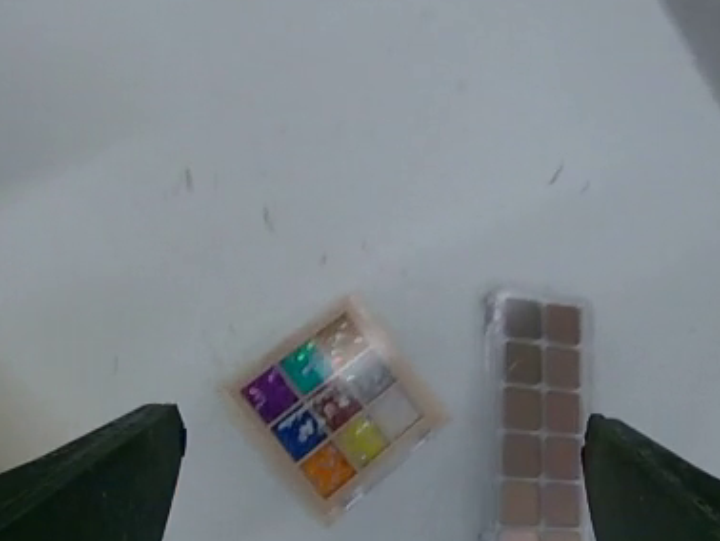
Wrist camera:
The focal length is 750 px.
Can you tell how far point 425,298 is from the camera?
33.9 centimeters
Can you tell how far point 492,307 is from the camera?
34.3 centimeters
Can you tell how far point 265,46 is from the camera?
35.3 centimeters
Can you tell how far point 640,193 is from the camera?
38.9 centimeters
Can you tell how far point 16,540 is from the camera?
8.9 centimeters
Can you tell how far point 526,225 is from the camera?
36.4 centimeters
